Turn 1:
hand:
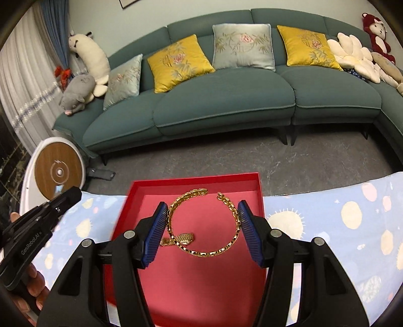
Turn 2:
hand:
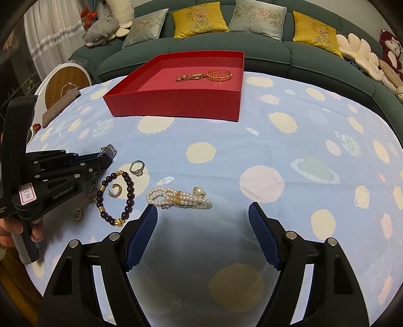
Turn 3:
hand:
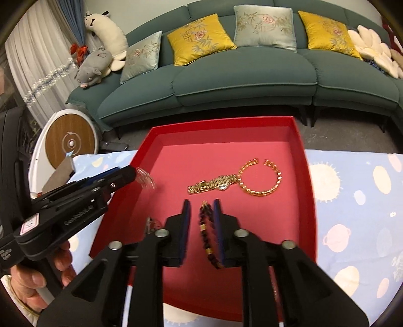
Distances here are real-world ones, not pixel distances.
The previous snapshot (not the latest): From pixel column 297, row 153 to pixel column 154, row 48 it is 1.050 m.
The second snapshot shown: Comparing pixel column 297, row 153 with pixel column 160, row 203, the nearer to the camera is pixel column 160, row 203.
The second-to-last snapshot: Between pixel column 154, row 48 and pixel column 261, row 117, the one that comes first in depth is pixel column 261, row 117.
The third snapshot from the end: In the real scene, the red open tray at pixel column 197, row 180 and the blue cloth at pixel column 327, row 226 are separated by 0.238 m, point to point.
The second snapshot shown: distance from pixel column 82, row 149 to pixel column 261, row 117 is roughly 0.306 m
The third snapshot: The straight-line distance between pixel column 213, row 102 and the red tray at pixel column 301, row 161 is 0.646 m.
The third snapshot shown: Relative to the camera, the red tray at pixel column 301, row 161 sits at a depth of 0.156 m.
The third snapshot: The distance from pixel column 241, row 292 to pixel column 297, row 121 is 0.926 m.
